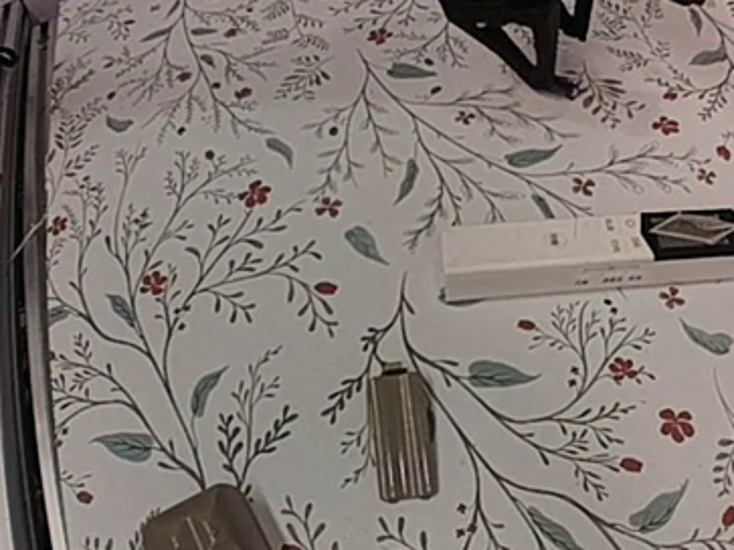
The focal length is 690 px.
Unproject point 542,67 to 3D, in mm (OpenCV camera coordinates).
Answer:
(100, -121, 379)

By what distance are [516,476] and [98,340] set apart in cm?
22.1

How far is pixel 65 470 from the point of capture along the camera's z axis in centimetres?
30.1

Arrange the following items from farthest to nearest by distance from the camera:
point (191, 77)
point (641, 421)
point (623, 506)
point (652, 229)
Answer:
point (191, 77)
point (652, 229)
point (641, 421)
point (623, 506)

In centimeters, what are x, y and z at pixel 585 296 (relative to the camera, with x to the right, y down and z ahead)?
(10.6, 1.0, 32.3)

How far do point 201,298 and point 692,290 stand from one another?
0.819 ft

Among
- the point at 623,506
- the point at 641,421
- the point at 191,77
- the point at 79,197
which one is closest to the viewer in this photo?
the point at 623,506

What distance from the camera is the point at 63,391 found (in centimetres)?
32.8

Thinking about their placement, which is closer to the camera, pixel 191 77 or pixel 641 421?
pixel 641 421

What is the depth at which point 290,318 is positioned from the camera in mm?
336

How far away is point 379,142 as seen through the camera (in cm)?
40.3

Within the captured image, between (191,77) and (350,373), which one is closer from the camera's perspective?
(350,373)

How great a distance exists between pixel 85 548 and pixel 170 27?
40.3 centimetres

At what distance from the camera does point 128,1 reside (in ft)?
1.836

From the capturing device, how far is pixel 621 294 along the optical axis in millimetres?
321

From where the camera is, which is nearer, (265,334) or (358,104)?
(265,334)

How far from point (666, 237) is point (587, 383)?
0.263ft

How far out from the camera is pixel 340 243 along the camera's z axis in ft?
1.183

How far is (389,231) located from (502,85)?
0.452ft

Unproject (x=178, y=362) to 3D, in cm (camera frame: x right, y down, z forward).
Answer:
(-9.2, 4.2, 32.9)

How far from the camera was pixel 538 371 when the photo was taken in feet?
0.993

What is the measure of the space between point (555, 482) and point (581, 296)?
0.316ft

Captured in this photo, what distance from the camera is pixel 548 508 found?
0.265 m
